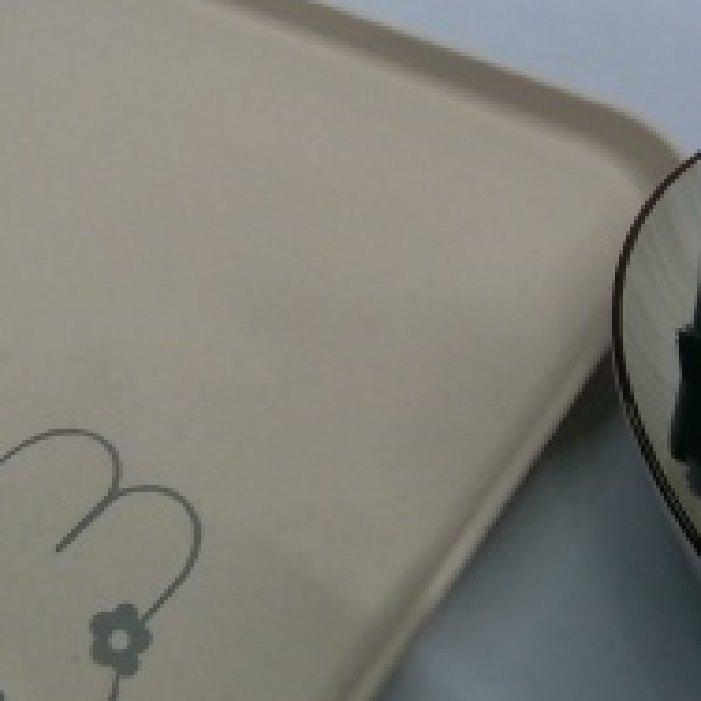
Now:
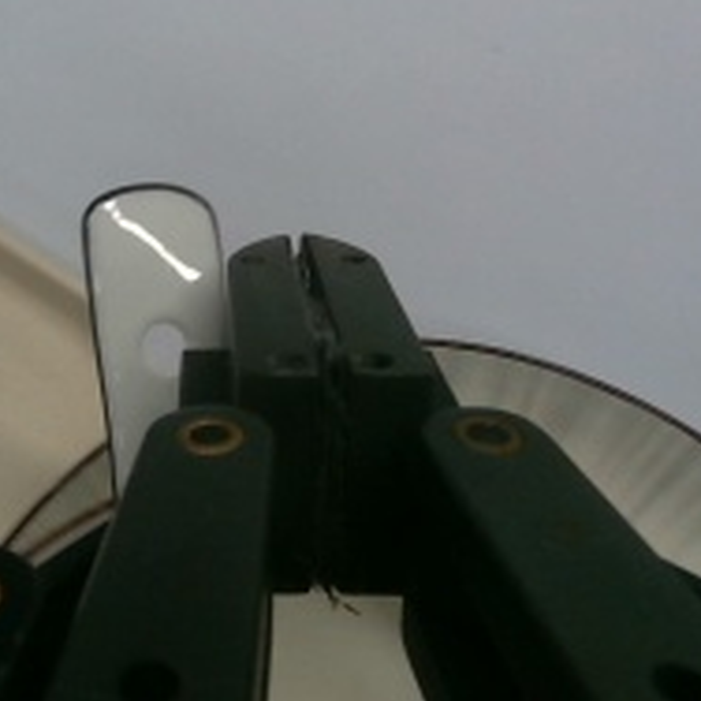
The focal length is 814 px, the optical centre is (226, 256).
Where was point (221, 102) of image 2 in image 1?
[645, 20]
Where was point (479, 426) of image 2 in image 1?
on the gripper
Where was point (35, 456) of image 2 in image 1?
[583, 220]
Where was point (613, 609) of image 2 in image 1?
on the gripper
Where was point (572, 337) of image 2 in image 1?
out of view
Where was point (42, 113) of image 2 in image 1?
[496, 28]
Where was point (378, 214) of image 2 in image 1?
out of view
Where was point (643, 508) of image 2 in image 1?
out of view
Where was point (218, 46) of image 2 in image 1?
out of view
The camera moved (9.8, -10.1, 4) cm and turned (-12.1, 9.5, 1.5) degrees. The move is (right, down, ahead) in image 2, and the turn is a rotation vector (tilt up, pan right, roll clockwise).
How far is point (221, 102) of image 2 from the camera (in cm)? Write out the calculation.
Same point in image 1: (645, 20)
Lens distortion: small
Without the rotation = (645, 20) rotated by (12.1, -9.5, -1.5) degrees = (505, -167)
Shift in x = 505 - 221 = 284 px
Pixels from centre = 505 - 226 = 279 px
Depth = (focal length * move right - pixels from centre * move ahead) / shift = (814 * 9.8 - 279 * 4) / 284 = (7977.2 - 1116) / 284 = 6861.2 / 284 = 24.2 cm
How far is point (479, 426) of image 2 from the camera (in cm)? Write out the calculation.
Same point in image 1: it moves with the camera, so can't triangulate
Depth by eye: about 7.5 cm
